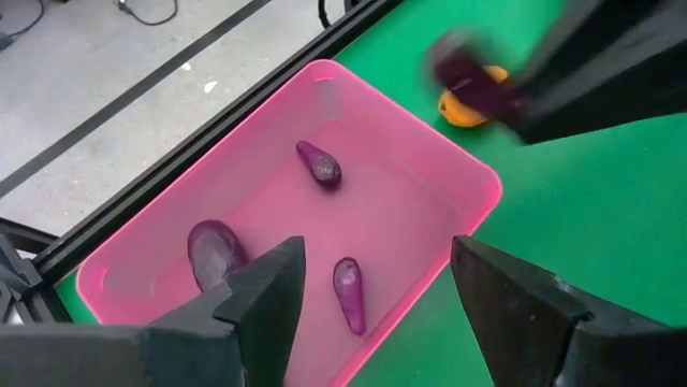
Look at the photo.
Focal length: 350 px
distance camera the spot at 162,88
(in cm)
151 centimeters or so.
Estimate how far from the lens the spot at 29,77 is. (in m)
I'd estimate 1.61 meters.
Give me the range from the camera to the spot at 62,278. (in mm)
I'd estimate 304 millimeters.
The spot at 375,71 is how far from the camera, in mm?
Estimated at 369 millimeters.
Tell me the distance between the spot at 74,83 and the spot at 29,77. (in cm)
About 25 centimeters.
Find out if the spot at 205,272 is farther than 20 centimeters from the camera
Yep.
